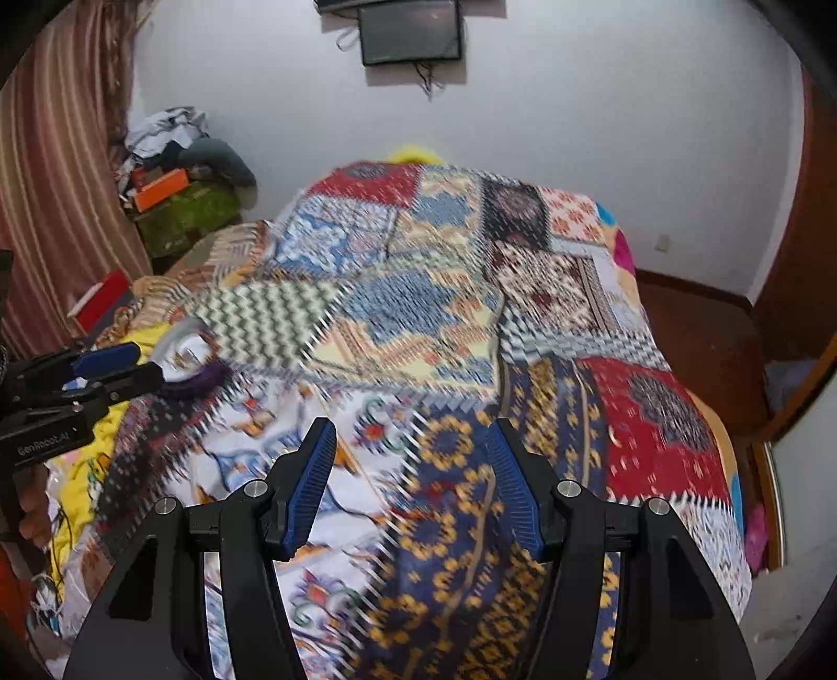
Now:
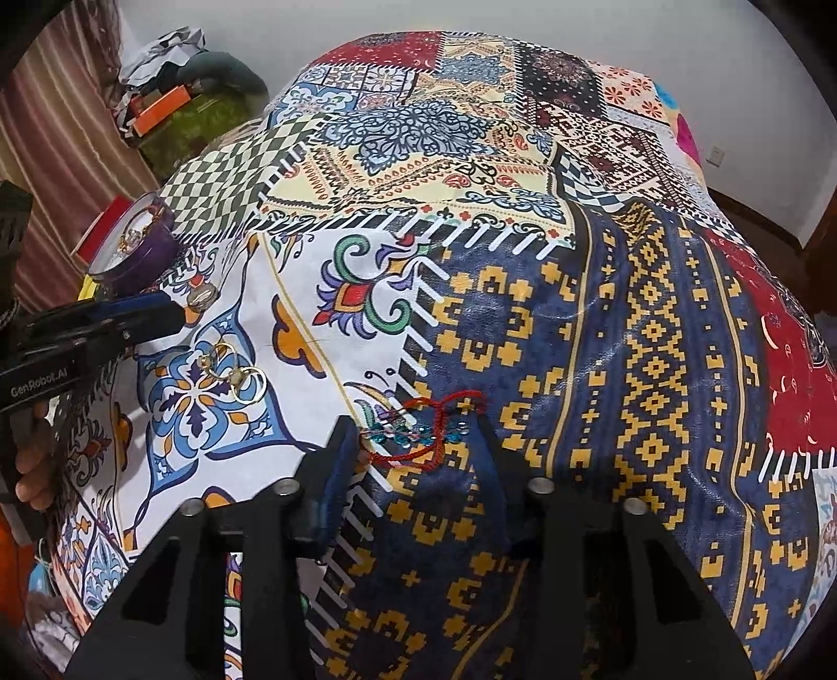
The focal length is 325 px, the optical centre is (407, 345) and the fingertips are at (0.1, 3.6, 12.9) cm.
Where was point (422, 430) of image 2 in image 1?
[416, 502]
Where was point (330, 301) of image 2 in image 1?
[362, 433]
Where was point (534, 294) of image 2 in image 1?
[472, 430]
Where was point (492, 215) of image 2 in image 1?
[451, 385]
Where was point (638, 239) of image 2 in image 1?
[539, 388]
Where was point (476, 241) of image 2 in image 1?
[442, 403]
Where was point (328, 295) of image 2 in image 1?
[360, 430]
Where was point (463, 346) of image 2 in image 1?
[436, 458]
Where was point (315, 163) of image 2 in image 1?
[340, 334]
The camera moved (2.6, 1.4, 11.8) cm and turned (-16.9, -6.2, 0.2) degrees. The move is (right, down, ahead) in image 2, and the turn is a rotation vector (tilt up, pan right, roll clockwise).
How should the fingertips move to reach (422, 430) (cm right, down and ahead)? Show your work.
In image 1: (416, 502)
Lens distortion: too large to triangulate
Depth: about 11.9 cm
Right of the camera = (x - centre x) * depth / focal length = (422 - 407) * 11.9 / 325 = 0.5 cm
Down from the camera = (y - centre y) * depth / focal length = (430 - 345) * 11.9 / 325 = 3.1 cm
From the fingertips = (right, down, depth) - fingertips = (0.5, 3.1, 11.9) - (0.1, 3.6, 12.9) = (0.4, -0.5, -1.0) cm
Between the fingers? yes
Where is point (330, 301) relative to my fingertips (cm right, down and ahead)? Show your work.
In image 1: (362, 433)
Lens distortion: small
Corrected for the turn = (362, 433) rotated by (16.9, 6.2, -0.2) degrees = (399, 335)
Parallax in x = 399 - 330 = 69 px
Pixels from centre = 399 - 407 = -8 px
Depth = (focal length * move right - pixels from centre * move ahead) / parallax = (325 * 2.6 - (-8) * 11.8) / 69 = (845 - (-94.4)) / 69 = 939.4 / 69 = 13.6 cm
Right of the camera = (x - centre x) * depth / focal length = (330 - 407) * 13.6 / 325 = -3.2 cm
Down from the camera = (y - centre y) * depth / focal length = (301 - 345) * 13.6 / 325 = -1.8 cm
From the fingertips = (right, down, depth) - fingertips = (-3.2, -1.8, 13.6) - (0.1, 3.6, 12.9) = (-3.3, -5.4, 0.7) cm
Between the fingers? no
